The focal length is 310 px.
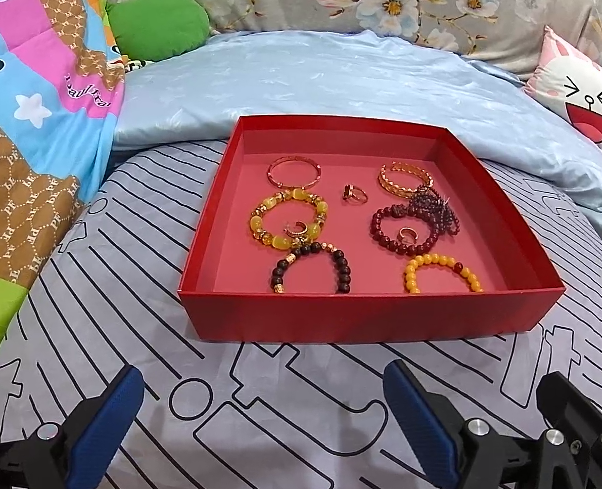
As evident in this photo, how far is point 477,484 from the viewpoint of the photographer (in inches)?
1.71

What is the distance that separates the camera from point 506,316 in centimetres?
16.5

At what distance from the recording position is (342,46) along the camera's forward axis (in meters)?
0.757

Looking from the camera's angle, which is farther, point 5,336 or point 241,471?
point 5,336

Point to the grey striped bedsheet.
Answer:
(261, 478)

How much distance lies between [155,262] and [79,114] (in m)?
0.318

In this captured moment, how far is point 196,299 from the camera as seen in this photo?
0.474 ft

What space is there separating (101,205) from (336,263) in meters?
0.247

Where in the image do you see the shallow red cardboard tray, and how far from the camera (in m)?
(362, 314), 0.154 m

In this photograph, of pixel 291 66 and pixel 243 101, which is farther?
pixel 291 66

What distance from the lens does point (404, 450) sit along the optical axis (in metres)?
0.134

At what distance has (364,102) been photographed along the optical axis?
15.81 inches

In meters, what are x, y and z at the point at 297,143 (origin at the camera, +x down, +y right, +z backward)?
(-0.113, -0.002, -0.338)

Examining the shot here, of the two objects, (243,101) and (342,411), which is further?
(243,101)

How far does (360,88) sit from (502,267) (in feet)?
1.174

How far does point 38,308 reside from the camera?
181 mm

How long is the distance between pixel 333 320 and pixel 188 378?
0.090 meters

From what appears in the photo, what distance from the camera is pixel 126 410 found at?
78 mm

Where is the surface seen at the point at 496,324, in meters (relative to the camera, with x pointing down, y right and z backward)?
(0.048, 0.131, -0.171)
